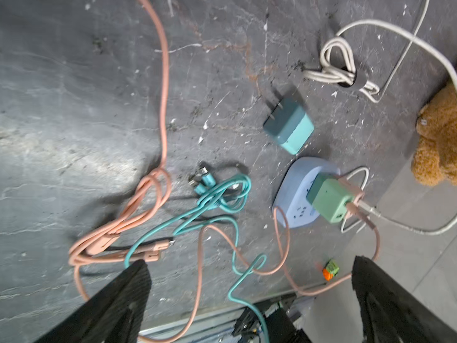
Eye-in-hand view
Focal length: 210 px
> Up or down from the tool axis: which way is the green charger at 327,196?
Go down.
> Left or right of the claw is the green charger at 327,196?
Right, no doubt.
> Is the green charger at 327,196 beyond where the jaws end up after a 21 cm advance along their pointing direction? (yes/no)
No.
